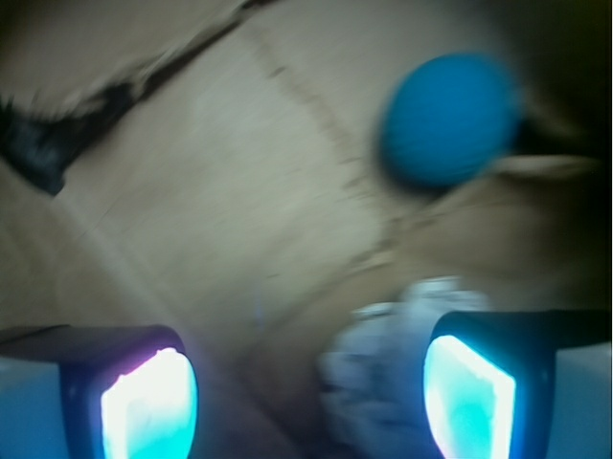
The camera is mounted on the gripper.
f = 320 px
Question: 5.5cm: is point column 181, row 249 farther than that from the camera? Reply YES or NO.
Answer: YES

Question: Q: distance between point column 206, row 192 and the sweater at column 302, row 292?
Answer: sweater not found

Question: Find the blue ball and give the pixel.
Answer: column 449, row 119

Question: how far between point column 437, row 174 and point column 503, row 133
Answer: about 2.2cm

